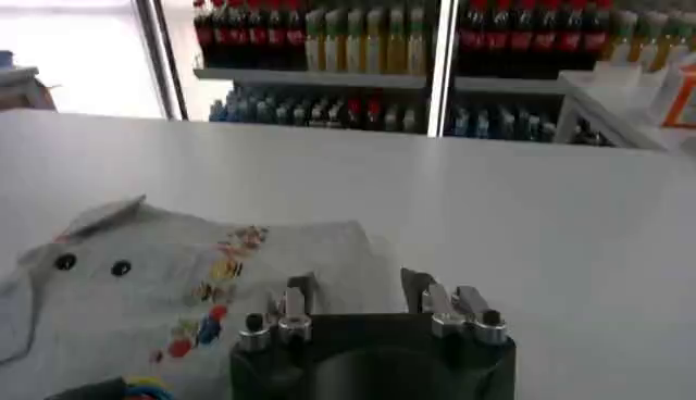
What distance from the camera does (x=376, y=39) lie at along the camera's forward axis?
3.984ft

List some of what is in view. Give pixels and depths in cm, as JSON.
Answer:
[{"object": "shirt", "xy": [184, 294], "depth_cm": 22.7}]

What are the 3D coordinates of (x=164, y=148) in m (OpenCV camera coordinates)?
(-0.288, -0.090, 0.551)

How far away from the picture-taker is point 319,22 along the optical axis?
1.247 meters

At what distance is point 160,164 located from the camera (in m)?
0.501

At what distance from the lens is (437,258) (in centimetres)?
32.9

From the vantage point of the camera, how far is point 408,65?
1.233 metres

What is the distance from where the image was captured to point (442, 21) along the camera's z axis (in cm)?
103.7

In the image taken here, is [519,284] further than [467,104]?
No

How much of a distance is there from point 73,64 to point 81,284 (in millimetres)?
2732

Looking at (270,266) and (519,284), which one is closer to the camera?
(270,266)

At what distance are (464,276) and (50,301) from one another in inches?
11.71

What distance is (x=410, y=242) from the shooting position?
1.138 feet

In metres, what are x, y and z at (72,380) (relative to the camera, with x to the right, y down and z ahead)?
(-0.149, 0.092, 0.189)

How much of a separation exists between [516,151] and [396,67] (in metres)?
0.830

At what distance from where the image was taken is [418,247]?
34.2 cm

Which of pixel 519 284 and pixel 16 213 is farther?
pixel 16 213

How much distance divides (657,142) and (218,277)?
2.247 feet
